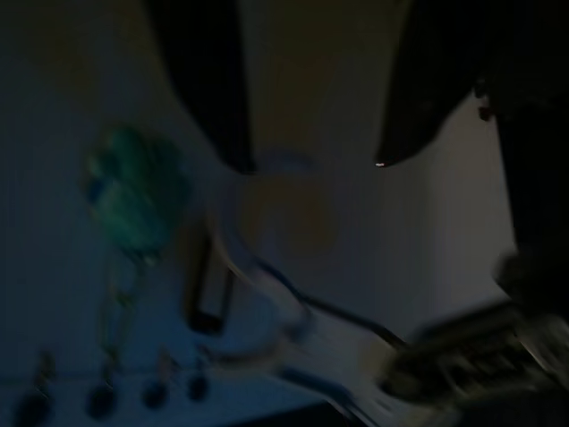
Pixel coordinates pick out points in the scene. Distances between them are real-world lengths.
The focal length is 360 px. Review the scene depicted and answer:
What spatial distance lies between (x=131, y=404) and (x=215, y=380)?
81mm

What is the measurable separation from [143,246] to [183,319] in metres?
0.08

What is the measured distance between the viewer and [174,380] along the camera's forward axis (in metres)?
0.29

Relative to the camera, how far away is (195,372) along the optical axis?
30.9 centimetres

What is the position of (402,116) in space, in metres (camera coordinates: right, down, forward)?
(0.029, -0.024, 0.089)

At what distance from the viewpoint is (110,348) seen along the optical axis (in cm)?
25.3

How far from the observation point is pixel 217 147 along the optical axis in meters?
0.09

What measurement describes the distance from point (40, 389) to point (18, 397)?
11 millimetres

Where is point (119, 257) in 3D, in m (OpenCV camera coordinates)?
(-0.122, 0.032, 0.264)

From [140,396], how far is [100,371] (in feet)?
0.13

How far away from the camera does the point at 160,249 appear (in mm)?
286

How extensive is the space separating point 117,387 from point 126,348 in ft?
0.09

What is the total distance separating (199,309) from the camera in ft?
1.04

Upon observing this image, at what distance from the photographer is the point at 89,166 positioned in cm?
25.5

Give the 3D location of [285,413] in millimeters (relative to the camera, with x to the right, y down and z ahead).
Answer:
(2, 213, 377)

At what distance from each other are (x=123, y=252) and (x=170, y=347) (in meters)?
0.09

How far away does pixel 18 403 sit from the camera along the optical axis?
0.693 feet

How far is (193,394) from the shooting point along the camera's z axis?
30.6 cm
